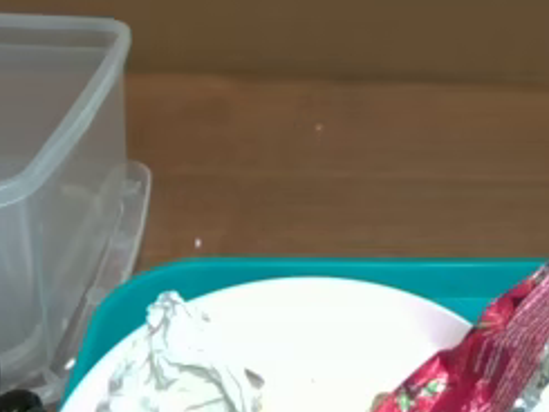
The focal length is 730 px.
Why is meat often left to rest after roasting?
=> To help it keep its juices
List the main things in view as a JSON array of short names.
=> ["clear plastic container", "teal tray", "white plate", "crumpled white item", "shiny red wrapper", "brown wooden surface"]
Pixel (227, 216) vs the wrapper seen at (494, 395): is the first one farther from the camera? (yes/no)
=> yes
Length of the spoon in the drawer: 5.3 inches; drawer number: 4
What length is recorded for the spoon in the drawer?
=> The spoon in the drawer is recorded as 5.3 inches long.
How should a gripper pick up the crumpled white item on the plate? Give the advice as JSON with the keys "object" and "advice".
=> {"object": "crumpled white item", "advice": "Pinch it gently from above and lift it straight up, without pressing down on the plate."}
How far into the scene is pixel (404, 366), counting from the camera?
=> ~0.318 m
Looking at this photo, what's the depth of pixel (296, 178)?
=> ~0.476 m
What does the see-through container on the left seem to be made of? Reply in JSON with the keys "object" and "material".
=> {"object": "see-through container", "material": "plastic"}
